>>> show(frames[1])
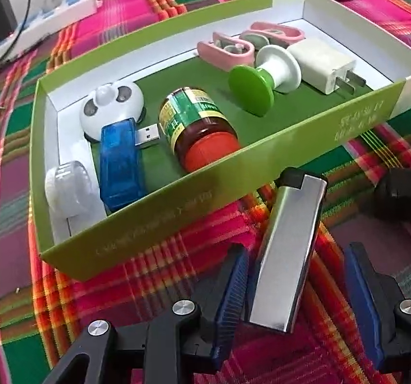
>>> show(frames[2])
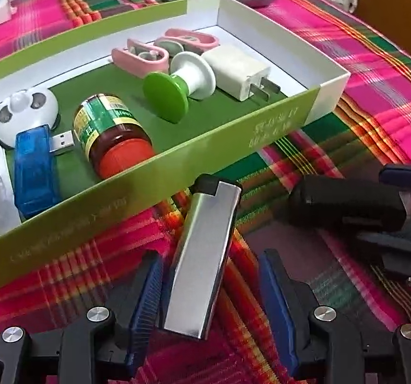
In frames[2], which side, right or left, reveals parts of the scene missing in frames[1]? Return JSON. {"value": "right"}
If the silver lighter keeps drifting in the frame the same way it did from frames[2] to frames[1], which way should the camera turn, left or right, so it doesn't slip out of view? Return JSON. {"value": "right"}
